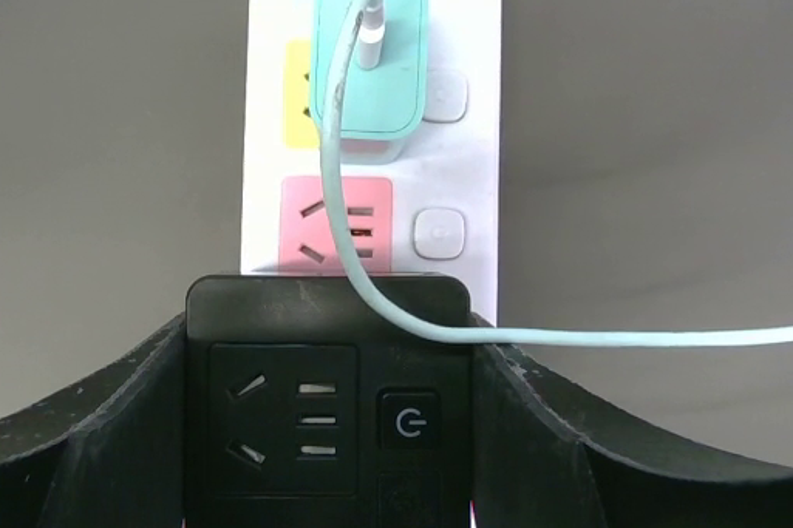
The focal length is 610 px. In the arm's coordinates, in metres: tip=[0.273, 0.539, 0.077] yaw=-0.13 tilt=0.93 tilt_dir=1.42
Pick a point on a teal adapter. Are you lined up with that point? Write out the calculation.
Teal adapter: pixel (384, 94)
Where the gripper would land if lowered straight down: (332, 327)
Error right in the picture ≈ 0.011 m
Error up in the picture ≈ 0.055 m
Picture right, in the arm's axes = (cos(yaw), sin(yaw)) = (cos(-0.13), sin(-0.13)) = (0.992, -0.130)
Picture up, in the arm's axes = (-sin(yaw), cos(yaw)) = (0.130, 0.992)
Move = error right · picture right + error up · picture up = 0.011 · (0.992, -0.130) + 0.055 · (0.130, 0.992) = (0.018, 0.053) m
Goal = tip + move = (0.273, 0.539) + (0.018, 0.053) = (0.291, 0.592) m
Distance to move = √(0.018² + 0.053²) = 0.056 m
Lined up (within 0.02 m)? 0.056 ≥ 0.02, so no
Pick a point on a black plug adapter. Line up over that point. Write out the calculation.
Black plug adapter: pixel (328, 425)
Where the gripper would land if lowered straight down: (332, 327)
Error right in the picture ≈ -0.002 m
Error up in the picture ≈ -0.018 m
Picture right, in the arm's axes = (cos(yaw), sin(yaw)) = (cos(-0.13), sin(-0.13)) = (0.992, -0.130)
Picture up, in the arm's axes = (-sin(yaw), cos(yaw)) = (0.130, 0.992)
Move = error right · picture right + error up · picture up = -0.002 · (0.992, -0.130) + (-0.018) · (0.130, 0.992) = (-0.004, -0.018) m
Goal = tip + move = (0.273, 0.539) + (-0.004, -0.018) = (0.269, 0.521) m
Distance to move = √((-0.004)² + (-0.018)²) = 0.018 m
Lined up before the move (within 0.02 m)? 0.018 < 0.02, so yes
